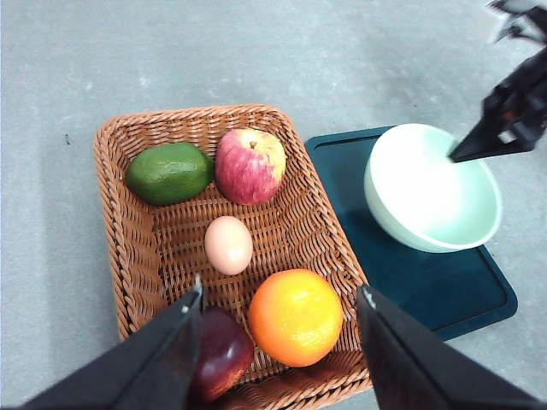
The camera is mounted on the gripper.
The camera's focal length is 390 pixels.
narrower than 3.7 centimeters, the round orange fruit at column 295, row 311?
no
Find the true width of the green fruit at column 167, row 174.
5.4 centimeters
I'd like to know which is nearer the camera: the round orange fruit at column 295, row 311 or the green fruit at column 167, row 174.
the round orange fruit
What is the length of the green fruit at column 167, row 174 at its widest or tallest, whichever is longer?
8.2 centimeters
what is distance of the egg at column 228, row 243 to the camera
34.5 centimeters
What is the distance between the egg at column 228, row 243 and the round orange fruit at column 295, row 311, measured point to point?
8.7 centimeters
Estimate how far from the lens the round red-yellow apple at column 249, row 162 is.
35.9 centimeters
